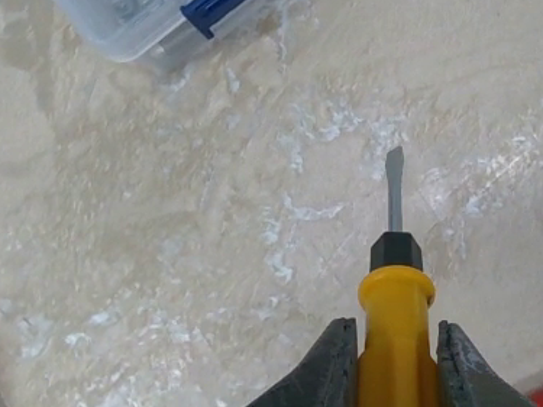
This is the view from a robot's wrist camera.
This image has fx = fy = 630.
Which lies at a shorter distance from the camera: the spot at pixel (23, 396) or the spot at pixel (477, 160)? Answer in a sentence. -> The spot at pixel (477, 160) is closest.
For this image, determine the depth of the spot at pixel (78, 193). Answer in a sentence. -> It's roughly 0.25 m from the lens.
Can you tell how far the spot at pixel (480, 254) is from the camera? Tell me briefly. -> 0.21 m, roughly.
